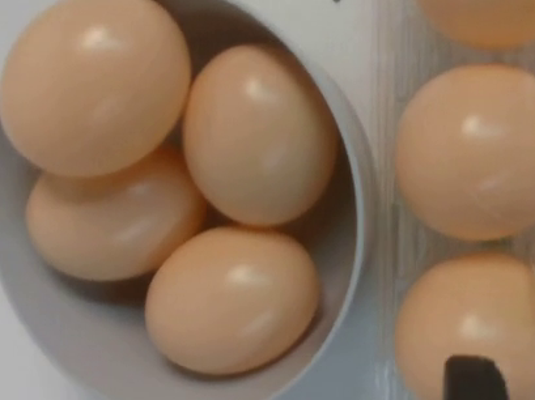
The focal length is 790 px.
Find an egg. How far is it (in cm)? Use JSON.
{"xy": [96, 76], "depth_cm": 20.3}
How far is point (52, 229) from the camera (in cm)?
23.8
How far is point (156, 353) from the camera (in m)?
0.26
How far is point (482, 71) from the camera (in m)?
0.20
